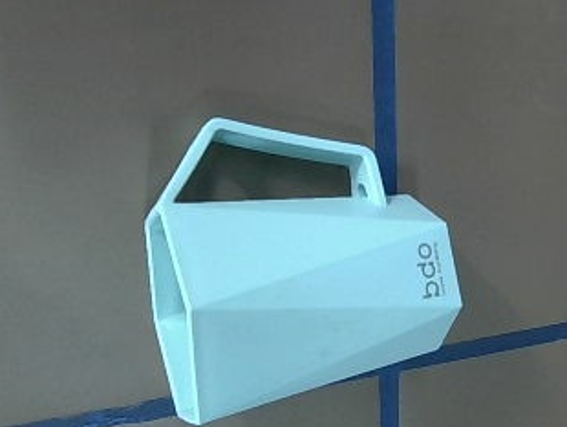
Q1. distance camera the spot at pixel (x=273, y=268)
(A) 135.3 centimetres (B) 63.0 centimetres (C) 29.4 centimetres
A1. C

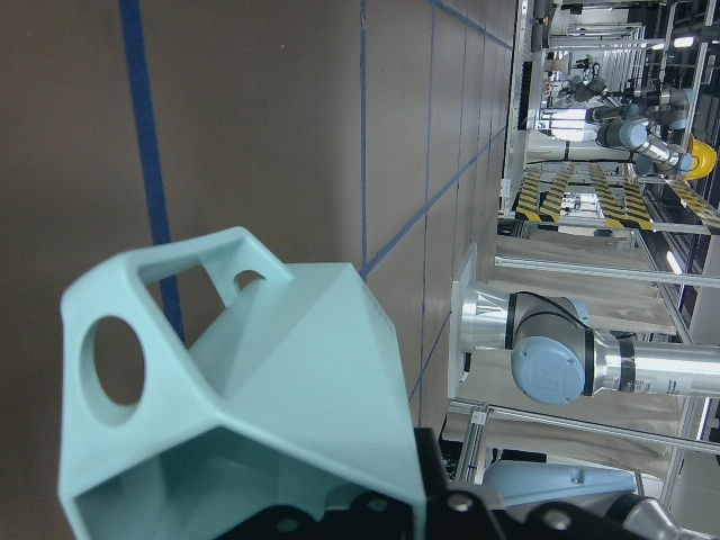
Q2. distance camera the spot at pixel (x=275, y=306)
(A) 15.3 centimetres (B) 7.1 centimetres
A2. A

